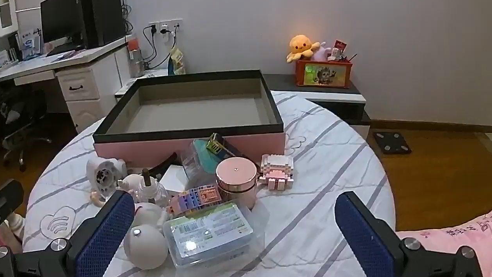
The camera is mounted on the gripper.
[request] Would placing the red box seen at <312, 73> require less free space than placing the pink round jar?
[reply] No.
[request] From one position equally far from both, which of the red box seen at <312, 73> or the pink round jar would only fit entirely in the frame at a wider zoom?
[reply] The red box.
